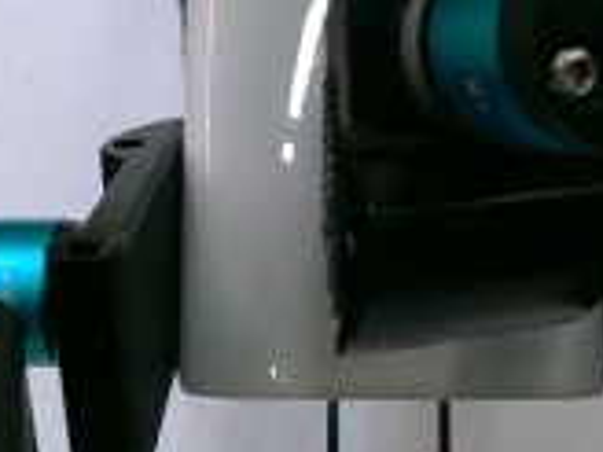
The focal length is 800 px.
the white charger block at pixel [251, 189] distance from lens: 8.6 cm
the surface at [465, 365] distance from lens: 9.1 cm
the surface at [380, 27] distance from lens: 8.7 cm
